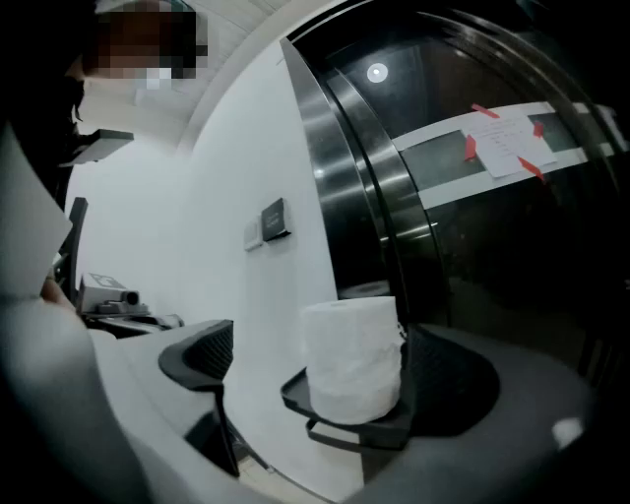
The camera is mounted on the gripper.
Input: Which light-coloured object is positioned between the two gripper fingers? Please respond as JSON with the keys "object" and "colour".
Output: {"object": "roll", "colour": "white"}
Input: Which one is deeper in the image, the point at 249,220 or the point at 419,222?
Output: the point at 249,220
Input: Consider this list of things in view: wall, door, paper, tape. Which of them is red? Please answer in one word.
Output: Tape
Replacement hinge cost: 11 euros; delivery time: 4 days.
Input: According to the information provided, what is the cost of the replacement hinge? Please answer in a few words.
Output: 11 euros
Input: The pale strip at 427,131 is how far from the camera? Use cm. No need to be exact. Spell it out.
Output: thirty-one centimetres
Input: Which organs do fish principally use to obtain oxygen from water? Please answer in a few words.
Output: Their gills
Input: What's the range from the camera to the point at 264,169? Use cm. No need to be exact. Spell it out.
Output: forty-one centimetres
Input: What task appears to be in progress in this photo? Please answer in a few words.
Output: Placing or removing a white roll
